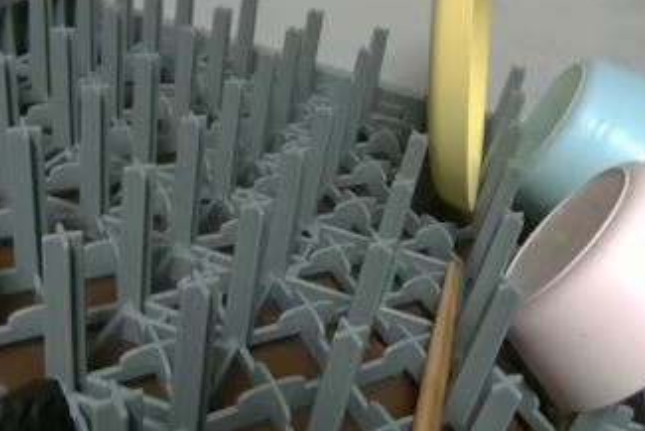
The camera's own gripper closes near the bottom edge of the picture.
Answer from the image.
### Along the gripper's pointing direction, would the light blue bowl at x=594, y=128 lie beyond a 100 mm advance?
Yes

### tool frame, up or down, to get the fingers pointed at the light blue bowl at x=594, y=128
down

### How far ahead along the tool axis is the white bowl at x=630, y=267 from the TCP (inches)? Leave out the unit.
5.4

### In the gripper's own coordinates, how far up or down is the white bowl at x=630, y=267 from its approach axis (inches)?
2.4 down

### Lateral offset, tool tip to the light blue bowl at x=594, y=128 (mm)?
135 to the right

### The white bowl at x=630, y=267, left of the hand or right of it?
right

